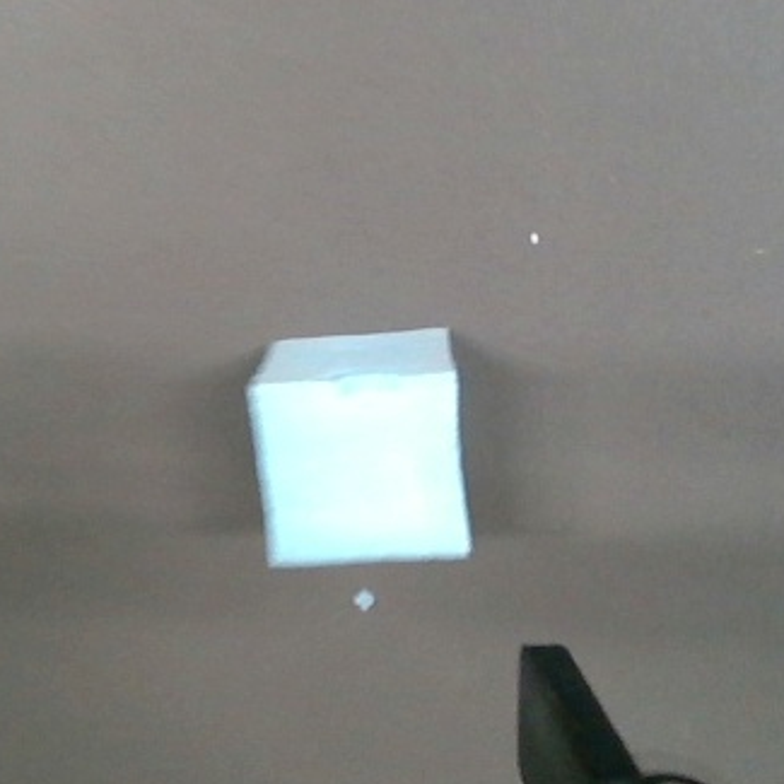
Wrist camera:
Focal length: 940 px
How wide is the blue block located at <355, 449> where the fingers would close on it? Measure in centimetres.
6.4 centimetres
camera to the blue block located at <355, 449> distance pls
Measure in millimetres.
288 millimetres
